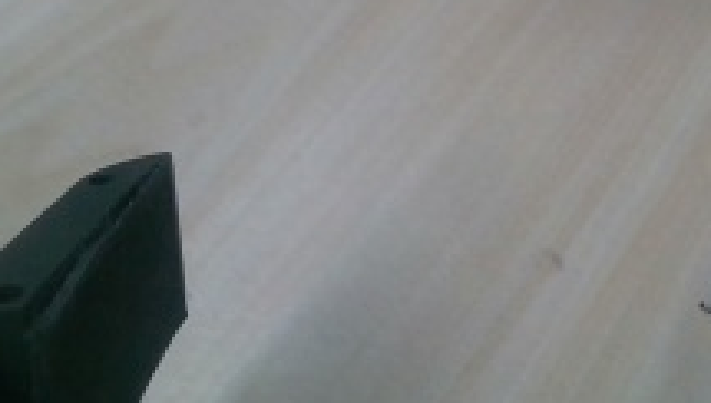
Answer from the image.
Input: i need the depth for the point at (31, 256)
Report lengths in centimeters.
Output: 6.9
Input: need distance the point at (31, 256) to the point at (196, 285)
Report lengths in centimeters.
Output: 8.3
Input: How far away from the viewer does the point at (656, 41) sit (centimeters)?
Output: 19.0
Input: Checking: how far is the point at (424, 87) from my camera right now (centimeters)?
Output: 17.7
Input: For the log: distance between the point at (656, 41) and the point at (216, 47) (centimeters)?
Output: 11.7
